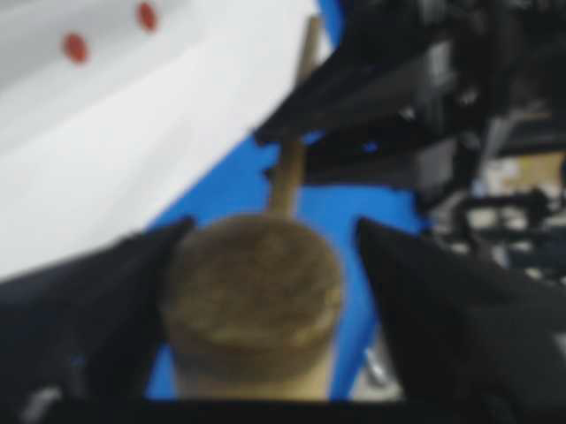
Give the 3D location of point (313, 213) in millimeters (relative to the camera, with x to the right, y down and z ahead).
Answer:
(39, 4, 548)

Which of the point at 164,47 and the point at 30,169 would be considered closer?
the point at 30,169

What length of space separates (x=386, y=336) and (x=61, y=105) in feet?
0.73

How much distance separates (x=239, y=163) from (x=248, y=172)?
0.01m

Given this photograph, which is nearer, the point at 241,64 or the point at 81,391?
the point at 81,391

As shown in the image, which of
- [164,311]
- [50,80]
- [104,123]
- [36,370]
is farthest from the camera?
[104,123]

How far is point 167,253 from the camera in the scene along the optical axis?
0.13 m

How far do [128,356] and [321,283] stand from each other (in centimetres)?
5.0

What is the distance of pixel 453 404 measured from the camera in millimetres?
94

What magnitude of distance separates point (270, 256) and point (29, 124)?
0.658 feet

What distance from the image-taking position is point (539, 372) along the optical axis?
88 millimetres

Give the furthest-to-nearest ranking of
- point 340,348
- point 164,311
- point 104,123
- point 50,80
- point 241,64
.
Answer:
1. point 340,348
2. point 241,64
3. point 104,123
4. point 50,80
5. point 164,311

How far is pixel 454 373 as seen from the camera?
94 millimetres

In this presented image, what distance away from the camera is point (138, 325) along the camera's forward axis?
0.444 ft

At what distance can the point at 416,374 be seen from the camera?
125 millimetres

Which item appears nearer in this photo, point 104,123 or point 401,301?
point 401,301

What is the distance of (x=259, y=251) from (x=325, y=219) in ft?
1.48

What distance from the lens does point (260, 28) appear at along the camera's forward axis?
48.6 cm

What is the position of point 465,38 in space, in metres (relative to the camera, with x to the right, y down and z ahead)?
(0.080, -0.071, 0.234)

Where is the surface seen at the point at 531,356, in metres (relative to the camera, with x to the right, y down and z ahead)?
(0.040, 0.023, 0.088)

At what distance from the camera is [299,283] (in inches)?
4.53

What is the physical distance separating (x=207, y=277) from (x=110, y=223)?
23.1cm

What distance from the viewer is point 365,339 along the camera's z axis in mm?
624
